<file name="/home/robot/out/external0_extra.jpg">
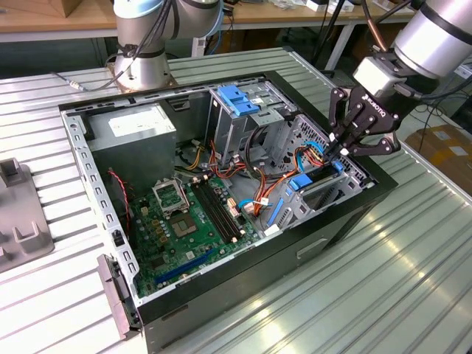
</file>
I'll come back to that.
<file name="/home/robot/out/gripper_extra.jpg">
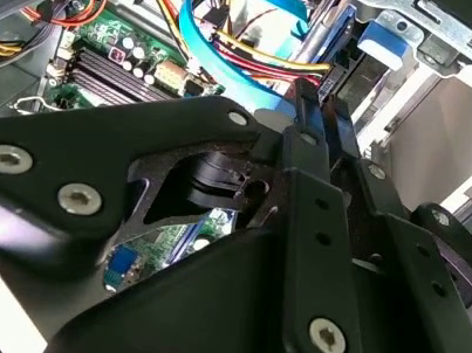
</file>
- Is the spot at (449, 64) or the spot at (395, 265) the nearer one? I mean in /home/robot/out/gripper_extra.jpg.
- The spot at (395, 265)
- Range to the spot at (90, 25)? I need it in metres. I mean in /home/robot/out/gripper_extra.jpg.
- ~0.350 m
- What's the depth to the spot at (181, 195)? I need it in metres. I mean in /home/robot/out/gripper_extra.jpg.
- ~0.111 m
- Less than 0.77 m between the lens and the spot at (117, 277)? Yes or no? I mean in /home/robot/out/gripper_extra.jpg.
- Yes
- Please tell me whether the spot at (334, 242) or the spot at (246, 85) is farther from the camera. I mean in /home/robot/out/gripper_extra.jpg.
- The spot at (246, 85)
